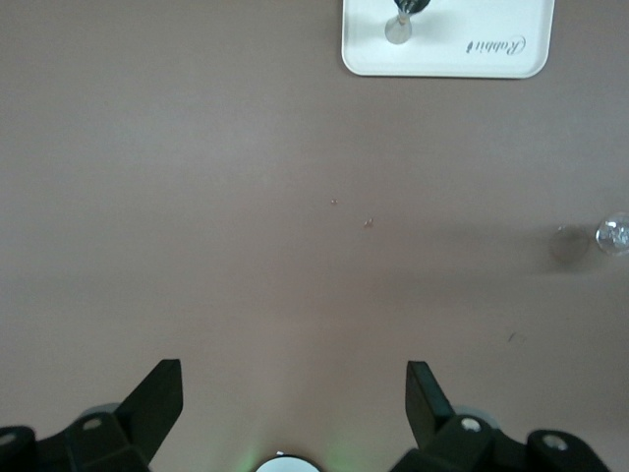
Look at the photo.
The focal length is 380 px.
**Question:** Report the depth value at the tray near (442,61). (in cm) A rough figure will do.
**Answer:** The depth is 58 cm.

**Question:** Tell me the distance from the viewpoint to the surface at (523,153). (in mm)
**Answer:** I'd estimate 599 mm.

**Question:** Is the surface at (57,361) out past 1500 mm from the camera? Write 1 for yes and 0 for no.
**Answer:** 0

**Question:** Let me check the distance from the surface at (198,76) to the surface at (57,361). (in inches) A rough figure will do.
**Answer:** roughly 23 in

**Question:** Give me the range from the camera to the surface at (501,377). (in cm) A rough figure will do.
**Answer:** Depth: 66 cm.

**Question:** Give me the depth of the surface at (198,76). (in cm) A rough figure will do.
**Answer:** The camera is 60 cm from the surface at (198,76).

